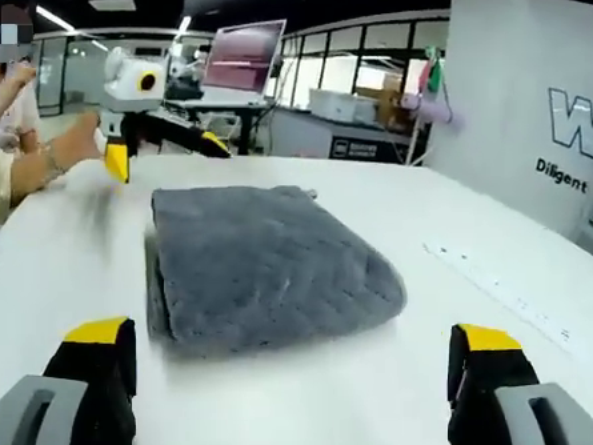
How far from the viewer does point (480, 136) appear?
2.11 meters

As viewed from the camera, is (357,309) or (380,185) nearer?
(357,309)

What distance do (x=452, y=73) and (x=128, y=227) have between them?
2.90 meters

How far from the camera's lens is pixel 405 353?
20.5 cm

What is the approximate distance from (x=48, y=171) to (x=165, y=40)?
726.3cm

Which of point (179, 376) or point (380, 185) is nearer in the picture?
point (179, 376)

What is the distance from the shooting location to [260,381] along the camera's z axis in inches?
6.56

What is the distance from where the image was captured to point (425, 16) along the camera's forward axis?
9.041 feet

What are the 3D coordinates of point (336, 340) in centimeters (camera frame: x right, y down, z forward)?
(3.3, 9.6, 21.4)

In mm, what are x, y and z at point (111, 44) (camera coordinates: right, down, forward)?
(-4417, -4140, 4610)

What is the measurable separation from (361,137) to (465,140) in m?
1.03

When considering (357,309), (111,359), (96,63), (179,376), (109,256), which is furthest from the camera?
(96,63)

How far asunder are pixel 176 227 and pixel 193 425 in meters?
0.15

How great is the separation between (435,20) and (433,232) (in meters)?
3.86

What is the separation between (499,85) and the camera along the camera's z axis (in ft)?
6.01

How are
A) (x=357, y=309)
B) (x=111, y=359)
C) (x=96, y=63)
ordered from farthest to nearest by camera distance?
(x=96, y=63), (x=357, y=309), (x=111, y=359)

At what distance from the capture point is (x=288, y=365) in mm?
184

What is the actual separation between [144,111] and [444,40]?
3859mm

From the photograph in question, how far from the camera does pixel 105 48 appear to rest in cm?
454.8

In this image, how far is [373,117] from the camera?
2663 millimetres

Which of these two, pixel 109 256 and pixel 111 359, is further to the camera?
pixel 109 256

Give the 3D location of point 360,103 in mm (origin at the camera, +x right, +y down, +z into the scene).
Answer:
(610, -1106, 2426)

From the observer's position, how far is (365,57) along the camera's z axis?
3.93 metres
